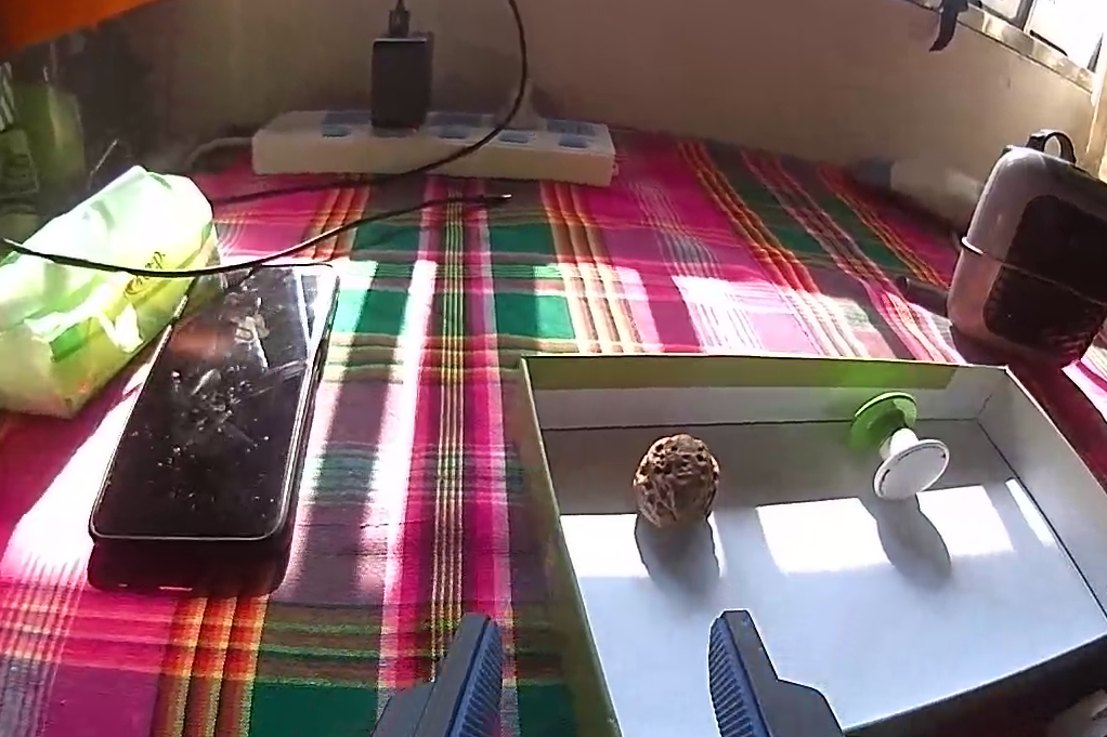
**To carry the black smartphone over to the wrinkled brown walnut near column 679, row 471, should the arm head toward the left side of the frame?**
no

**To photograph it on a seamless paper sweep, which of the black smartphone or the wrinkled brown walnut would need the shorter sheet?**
the wrinkled brown walnut

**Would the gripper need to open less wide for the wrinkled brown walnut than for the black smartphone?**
yes

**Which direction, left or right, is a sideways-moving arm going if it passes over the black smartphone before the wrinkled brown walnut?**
right

